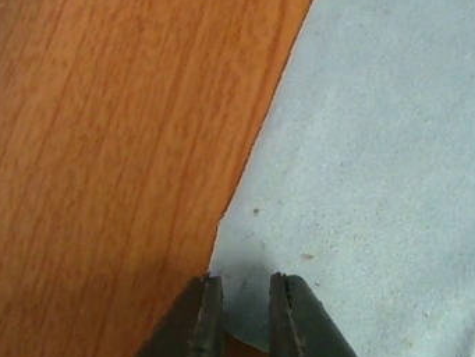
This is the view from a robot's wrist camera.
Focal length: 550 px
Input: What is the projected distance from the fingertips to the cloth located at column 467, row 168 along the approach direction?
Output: 19 mm
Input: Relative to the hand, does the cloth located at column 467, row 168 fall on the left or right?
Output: right
